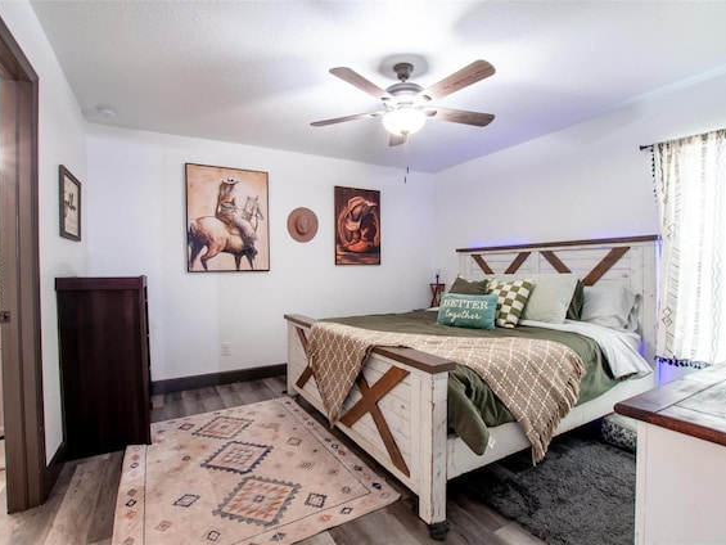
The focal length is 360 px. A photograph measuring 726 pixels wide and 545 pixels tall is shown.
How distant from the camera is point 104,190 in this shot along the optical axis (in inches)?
125

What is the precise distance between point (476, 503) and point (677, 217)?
2428mm

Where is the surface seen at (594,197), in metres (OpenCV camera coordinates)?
(2.03, -0.66, 3.16)

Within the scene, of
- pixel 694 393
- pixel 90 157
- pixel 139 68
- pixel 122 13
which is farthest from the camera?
pixel 90 157

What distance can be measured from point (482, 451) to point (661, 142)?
271 centimetres

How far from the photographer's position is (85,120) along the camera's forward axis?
3.06 meters

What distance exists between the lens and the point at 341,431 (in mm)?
2460

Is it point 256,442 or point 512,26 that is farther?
point 256,442

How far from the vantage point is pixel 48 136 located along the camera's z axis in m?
2.03

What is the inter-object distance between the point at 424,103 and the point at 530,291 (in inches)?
67.0

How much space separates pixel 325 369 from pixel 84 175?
2623mm

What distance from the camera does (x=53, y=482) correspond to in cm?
190

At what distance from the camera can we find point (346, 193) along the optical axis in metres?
4.27

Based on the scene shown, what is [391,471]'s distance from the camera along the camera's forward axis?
1818mm

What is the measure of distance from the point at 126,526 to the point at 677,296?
11.7 feet

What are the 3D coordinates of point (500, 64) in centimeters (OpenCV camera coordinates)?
(87, -131, 228)

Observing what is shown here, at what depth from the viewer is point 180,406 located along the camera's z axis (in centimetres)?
303

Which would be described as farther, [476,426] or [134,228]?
[134,228]

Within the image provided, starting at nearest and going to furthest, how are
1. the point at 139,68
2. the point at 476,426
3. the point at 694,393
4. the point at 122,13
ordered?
the point at 694,393, the point at 476,426, the point at 122,13, the point at 139,68

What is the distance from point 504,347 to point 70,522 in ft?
7.42

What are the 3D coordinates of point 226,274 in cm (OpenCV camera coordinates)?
(-138, 2, 365)

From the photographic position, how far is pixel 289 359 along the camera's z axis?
320 cm

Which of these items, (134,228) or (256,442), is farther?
(134,228)
